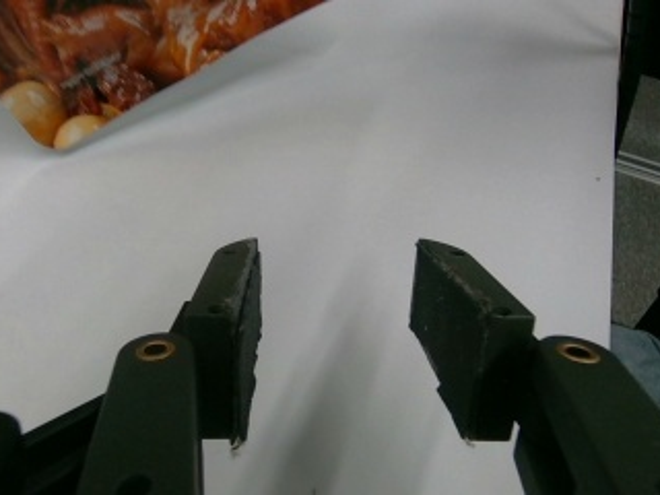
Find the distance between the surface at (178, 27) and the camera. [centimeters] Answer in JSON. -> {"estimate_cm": 18.3}
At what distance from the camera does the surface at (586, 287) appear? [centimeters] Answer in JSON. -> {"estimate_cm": 17.2}
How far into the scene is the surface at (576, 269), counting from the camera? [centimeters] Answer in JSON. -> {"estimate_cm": 17.7}
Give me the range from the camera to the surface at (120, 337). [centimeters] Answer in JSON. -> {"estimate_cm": 14.2}
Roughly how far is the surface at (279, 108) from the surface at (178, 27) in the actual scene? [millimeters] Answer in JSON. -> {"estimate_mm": 59}
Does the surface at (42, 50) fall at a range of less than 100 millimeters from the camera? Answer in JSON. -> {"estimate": false}
